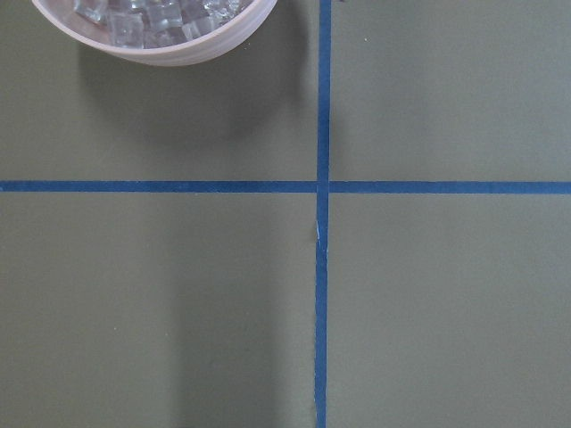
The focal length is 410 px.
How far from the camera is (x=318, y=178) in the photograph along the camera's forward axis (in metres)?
0.350

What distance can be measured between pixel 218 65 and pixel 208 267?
0.574 ft

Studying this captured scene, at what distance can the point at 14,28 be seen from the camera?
0.373m

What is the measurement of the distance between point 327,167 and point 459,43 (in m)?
0.150

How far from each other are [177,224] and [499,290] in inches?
10.81

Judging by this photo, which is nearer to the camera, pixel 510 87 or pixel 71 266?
pixel 510 87

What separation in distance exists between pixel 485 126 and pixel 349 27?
14.1 cm

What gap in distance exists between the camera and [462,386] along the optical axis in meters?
0.339

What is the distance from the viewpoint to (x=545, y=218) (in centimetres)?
33.7

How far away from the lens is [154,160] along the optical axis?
1.181ft

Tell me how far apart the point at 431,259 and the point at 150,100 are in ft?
0.908

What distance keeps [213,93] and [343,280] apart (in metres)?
0.195

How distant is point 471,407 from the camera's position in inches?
13.30

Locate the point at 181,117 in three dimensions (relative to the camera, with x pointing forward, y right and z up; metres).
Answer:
(0.359, -0.091, 0.083)

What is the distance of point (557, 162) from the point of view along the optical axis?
1.104 feet

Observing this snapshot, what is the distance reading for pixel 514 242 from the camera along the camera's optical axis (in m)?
0.338

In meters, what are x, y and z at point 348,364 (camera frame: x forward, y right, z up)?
(0.345, 0.052, -0.127)

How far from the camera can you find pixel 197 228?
0.356 metres

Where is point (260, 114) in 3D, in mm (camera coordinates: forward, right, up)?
(354, -23, 84)

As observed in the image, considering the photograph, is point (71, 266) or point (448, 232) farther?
point (71, 266)
